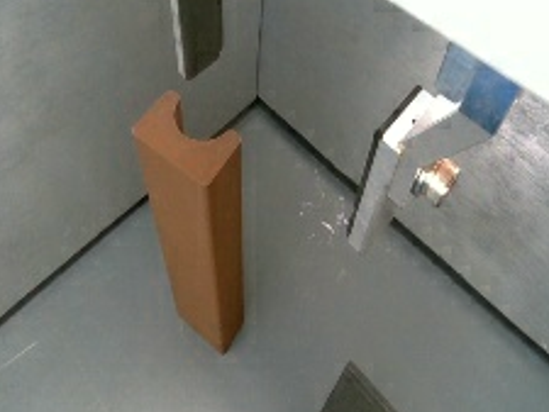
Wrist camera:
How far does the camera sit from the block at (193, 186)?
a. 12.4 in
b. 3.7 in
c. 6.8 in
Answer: c
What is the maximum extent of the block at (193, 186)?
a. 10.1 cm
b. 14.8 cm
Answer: b
